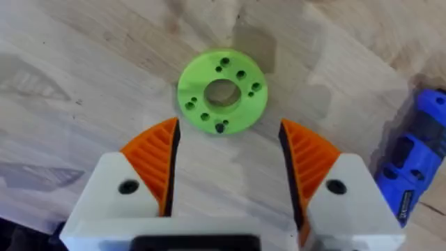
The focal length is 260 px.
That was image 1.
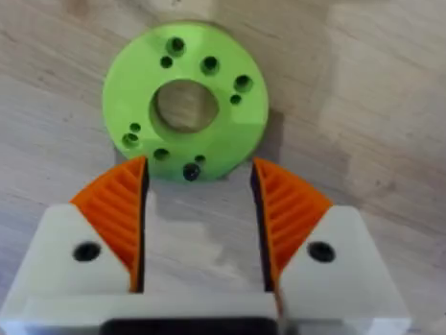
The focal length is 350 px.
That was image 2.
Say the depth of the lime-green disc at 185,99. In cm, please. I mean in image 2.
I'd estimate 19.7 centimetres.
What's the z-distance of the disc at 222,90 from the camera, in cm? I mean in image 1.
It's 25.9 centimetres away.
